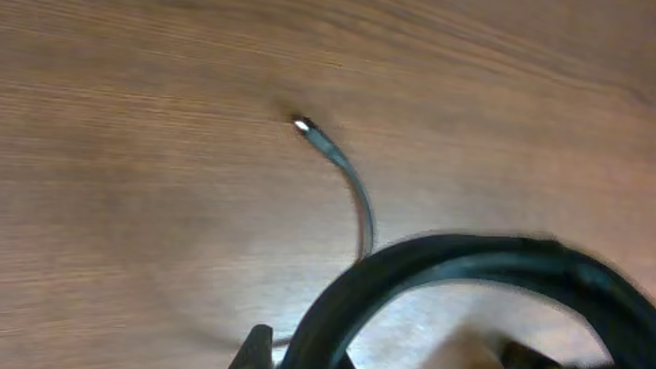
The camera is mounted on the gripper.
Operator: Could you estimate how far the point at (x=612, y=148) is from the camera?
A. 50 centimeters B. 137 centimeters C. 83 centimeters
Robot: A.
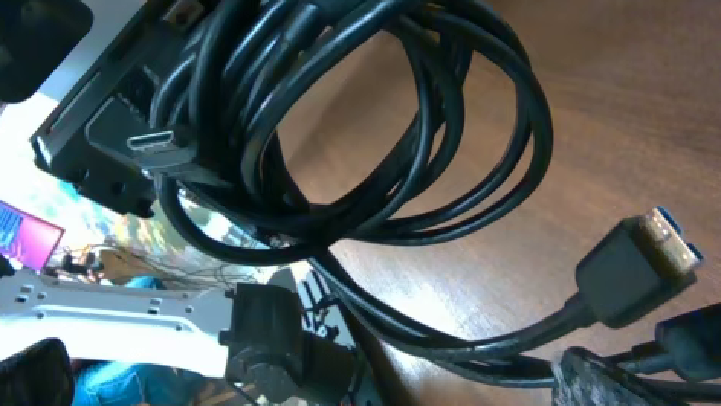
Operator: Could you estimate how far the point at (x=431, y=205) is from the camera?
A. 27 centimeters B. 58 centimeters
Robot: B.
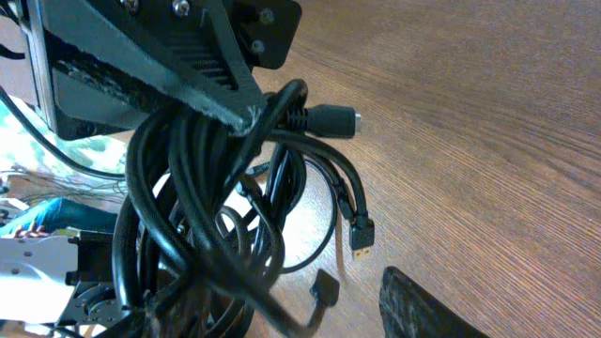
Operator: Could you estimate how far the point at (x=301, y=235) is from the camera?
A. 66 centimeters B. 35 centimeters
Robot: B.
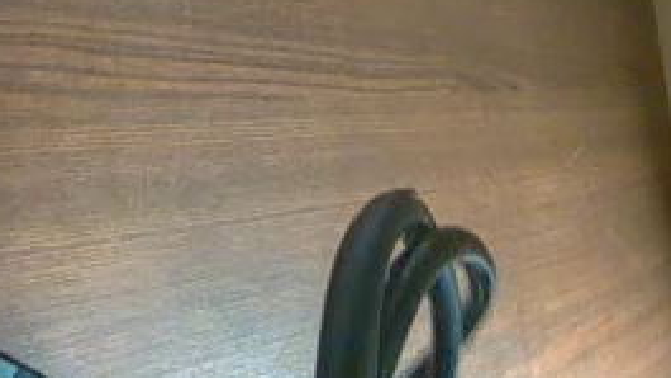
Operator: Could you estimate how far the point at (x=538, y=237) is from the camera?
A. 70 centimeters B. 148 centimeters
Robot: A.
